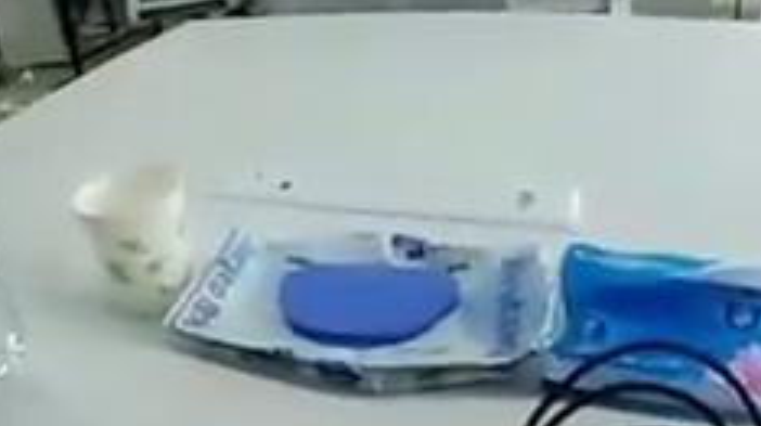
What width must the gripper clear to close on the paper cup?
A: 0.111 m B: 0.364 m C: 0.201 m D: 0.062 m
D: 0.062 m
How long is the paper cup, measured along its longest visible side?
A: 0.098 m B: 0.414 m C: 0.048 m D: 0.202 m
A: 0.098 m
For this image, determine the depth of the paper cup.
A: 0.707 m B: 0.430 m
B: 0.430 m
